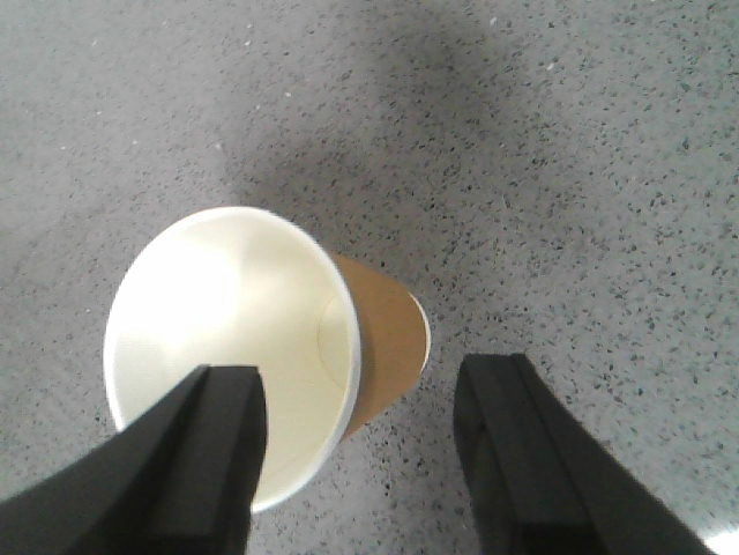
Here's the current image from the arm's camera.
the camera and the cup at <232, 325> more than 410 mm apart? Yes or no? No.
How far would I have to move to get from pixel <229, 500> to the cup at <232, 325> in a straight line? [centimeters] Best guess: 15.4 cm.
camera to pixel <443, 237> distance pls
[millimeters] Approximately 284 mm.
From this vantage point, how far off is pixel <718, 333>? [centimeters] Somewhere near 23.6 cm.
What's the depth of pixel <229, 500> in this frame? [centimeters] That's 7.8 cm.
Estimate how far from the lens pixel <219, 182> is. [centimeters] I'd say 34.4 cm.
